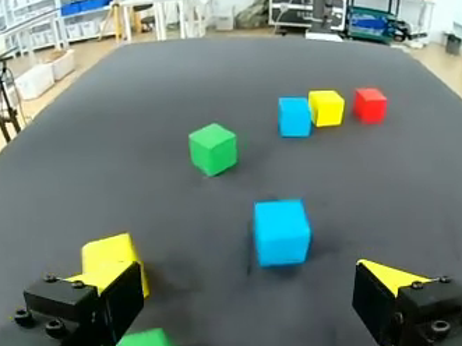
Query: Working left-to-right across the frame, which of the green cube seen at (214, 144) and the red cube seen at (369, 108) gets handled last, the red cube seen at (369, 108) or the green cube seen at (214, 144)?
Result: the red cube
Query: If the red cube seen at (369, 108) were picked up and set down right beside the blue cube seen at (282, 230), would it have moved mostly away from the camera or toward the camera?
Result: toward the camera
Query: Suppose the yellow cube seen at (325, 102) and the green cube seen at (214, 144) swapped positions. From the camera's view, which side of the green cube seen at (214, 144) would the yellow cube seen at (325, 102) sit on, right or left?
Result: left
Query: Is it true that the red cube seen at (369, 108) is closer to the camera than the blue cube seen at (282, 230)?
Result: no
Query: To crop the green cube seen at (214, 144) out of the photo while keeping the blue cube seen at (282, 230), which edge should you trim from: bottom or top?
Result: top
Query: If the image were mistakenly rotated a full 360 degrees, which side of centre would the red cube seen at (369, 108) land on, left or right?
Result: right
